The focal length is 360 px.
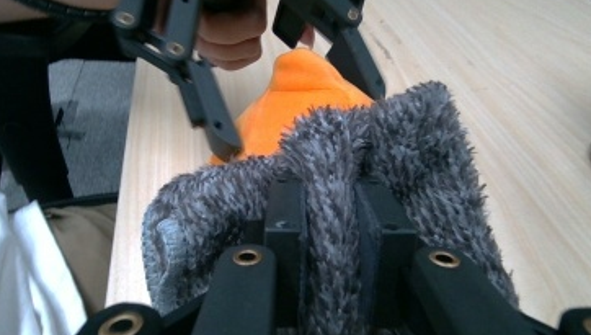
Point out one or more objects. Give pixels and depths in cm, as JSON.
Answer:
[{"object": "toy", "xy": [302, 77], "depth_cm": 14.8}]

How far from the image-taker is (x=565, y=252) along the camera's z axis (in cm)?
22.7

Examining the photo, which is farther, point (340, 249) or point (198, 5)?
point (198, 5)

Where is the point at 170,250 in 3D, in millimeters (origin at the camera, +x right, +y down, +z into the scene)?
(-29, 20, 82)

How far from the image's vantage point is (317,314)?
0.249 ft

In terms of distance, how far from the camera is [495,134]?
303mm

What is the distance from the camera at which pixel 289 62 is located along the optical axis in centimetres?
15.2

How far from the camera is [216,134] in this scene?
0.443 ft

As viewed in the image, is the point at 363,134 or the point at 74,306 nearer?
the point at 363,134

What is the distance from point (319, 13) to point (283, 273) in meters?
0.144

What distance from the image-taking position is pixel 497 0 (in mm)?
488

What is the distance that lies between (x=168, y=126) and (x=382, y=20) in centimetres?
29.5

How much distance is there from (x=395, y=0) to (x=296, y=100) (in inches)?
16.24

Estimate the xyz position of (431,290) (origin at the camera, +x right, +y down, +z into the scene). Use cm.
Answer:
(2.3, 2.1, 5.9)

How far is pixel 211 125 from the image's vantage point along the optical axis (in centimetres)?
13.6

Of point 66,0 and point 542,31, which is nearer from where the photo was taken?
point 66,0

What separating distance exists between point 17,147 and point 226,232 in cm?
45.7

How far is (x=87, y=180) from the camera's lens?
1104mm
